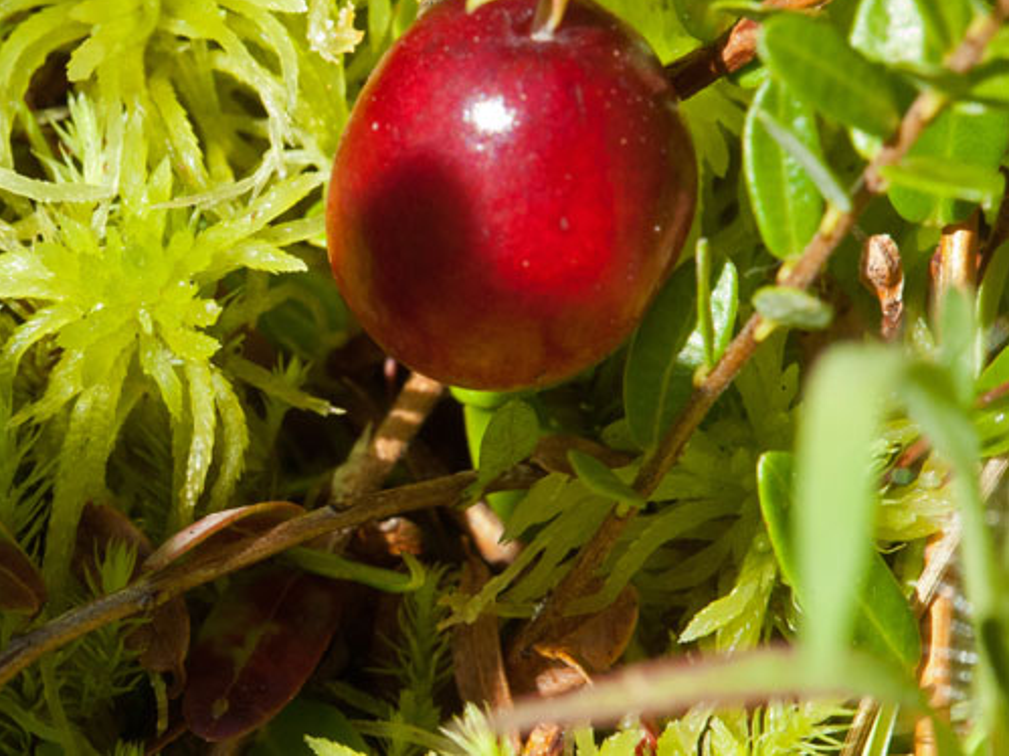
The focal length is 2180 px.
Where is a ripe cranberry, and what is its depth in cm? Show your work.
Location: (508, 195)
Edge pixels: (431, 376), (589, 1)
Size in the image = √((589 − 431)² + (376 − 1)²) = 407 px
Actual size ≈ 1.4 cm
Distance from the camera = focal length × actual size / size in the image = 2180 × 1.4 / 407 = 7.5 cm
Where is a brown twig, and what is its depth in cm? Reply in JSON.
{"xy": [178, 581], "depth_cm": 8.4}
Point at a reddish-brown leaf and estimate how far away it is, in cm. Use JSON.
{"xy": [257, 651], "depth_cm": 8.8}
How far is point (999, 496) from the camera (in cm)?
8.7
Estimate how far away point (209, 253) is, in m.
0.091
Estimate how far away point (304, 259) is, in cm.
9.6
